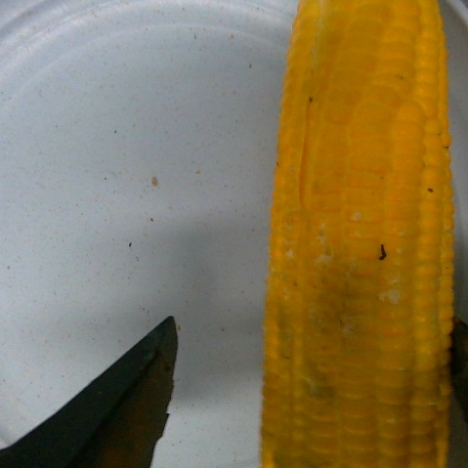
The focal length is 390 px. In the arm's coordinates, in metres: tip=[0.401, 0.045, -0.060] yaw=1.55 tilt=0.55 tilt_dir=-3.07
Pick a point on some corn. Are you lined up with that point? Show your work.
Corn: pixel (356, 391)
Where the gripper would land: (301, 326)
Gap right in the image ≈ 0.012 m
Gap up in the image ≈ -0.011 m
Image right, in the arm's axes = (cos(yaw), sin(yaw)) = (cos(1.55), sin(1.55)) = (0.021, 1.000)
Image up, in the arm's axes = (-sin(yaw), cos(yaw)) = (-1.000, 0.021)
Move = gap right * image right + gap up * image up = 0.012 * (0.021, 1.000) + (-0.011) * (-1.000, 0.021) = (0.011, 0.012) m
Target = tip + move = (0.401, 0.045) + (0.011, 0.012) = (0.412, 0.057) m
Distance to move = sqrt(0.011^2 + 0.012^2) = 0.016 m
Lined up (within 0.02 m)? 0.016 < 0.02, so yes
